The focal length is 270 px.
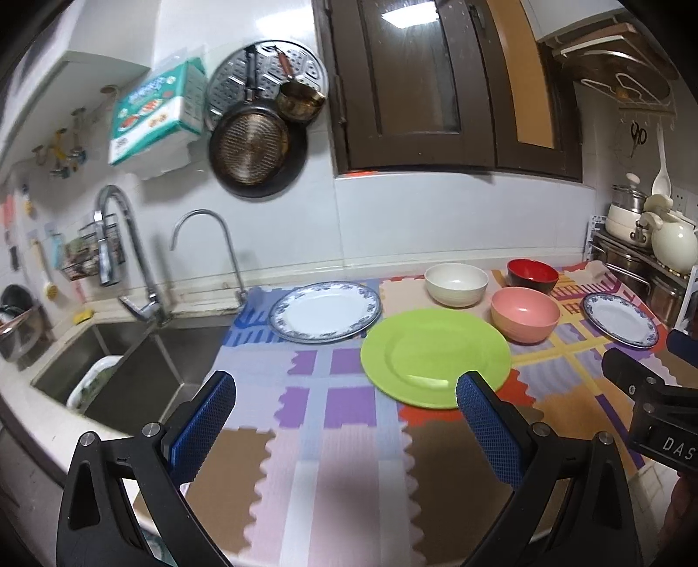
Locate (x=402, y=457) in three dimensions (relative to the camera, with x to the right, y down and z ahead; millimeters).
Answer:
(58, 165, 236)

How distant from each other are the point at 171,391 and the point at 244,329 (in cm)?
35.6

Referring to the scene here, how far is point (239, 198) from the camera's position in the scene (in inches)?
21.57

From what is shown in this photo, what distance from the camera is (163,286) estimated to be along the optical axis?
0.650m

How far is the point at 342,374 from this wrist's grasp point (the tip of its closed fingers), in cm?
24.4

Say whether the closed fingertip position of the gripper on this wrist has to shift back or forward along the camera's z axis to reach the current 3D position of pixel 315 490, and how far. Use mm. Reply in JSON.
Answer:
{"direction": "forward", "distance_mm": 80}

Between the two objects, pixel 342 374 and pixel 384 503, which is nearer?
pixel 384 503

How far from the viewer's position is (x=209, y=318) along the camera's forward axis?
0.591 m

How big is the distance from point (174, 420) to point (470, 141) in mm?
622

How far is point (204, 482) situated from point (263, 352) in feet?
0.807

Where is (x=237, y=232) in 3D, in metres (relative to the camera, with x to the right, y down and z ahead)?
(-0.257, -0.152, 0.584)

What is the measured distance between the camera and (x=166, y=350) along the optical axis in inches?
23.36

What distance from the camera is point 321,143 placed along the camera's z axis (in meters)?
0.494

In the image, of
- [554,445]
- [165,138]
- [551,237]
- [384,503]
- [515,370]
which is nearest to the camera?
[554,445]

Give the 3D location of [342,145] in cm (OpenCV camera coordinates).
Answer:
(-0.9, -35.0, 55.2)

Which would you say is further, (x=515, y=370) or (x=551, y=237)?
(x=551, y=237)

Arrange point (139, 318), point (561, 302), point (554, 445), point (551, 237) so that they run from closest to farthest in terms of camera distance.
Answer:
point (554, 445) < point (561, 302) < point (139, 318) < point (551, 237)

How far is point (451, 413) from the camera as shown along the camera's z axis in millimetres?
276

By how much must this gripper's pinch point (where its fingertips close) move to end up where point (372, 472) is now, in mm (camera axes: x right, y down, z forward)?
(27, 140, 95)

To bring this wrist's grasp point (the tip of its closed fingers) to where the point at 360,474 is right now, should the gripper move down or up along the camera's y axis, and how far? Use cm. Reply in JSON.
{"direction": "down", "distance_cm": 14.2}

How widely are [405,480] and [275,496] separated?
0.129 m

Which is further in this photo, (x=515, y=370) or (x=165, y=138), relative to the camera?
(x=165, y=138)

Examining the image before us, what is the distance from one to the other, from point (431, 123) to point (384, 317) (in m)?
0.454

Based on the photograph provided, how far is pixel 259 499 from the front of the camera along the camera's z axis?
0.199 metres

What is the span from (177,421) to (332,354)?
1.128ft

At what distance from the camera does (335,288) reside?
0.590 m

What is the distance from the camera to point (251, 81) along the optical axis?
404 millimetres
